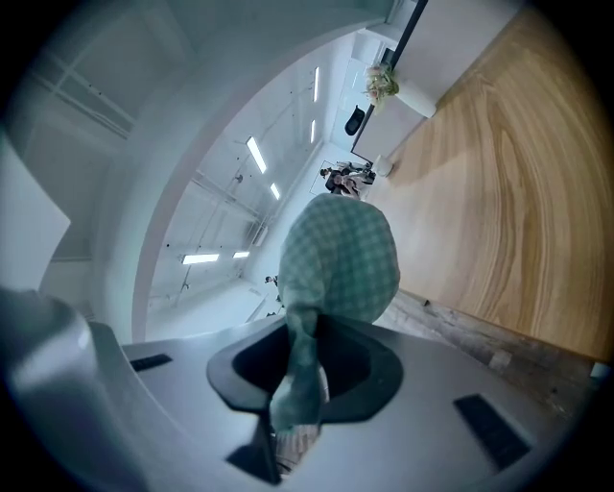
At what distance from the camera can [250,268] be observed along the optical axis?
5.67 m

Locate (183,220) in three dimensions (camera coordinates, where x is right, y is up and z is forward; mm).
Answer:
(-2522, 460, 2415)

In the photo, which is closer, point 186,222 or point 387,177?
point 387,177

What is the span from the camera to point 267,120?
10.279 feet

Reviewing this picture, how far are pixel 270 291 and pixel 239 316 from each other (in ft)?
6.16

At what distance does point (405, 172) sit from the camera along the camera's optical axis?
0.47 metres

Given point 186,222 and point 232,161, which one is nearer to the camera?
point 186,222

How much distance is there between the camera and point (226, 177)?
124.85 inches

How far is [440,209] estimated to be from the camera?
0.772 feet

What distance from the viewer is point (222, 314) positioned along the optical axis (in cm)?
343.9

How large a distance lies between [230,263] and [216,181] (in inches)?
127.73

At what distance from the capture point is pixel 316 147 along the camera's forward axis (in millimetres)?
5435

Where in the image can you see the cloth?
[342, 258]

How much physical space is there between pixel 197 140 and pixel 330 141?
6.13 metres

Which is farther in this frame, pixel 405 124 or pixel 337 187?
pixel 337 187

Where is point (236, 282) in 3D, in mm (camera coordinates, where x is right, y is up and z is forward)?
(-2780, -1527, 5257)

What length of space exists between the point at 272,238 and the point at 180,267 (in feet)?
10.88

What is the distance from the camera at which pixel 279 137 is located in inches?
158.55
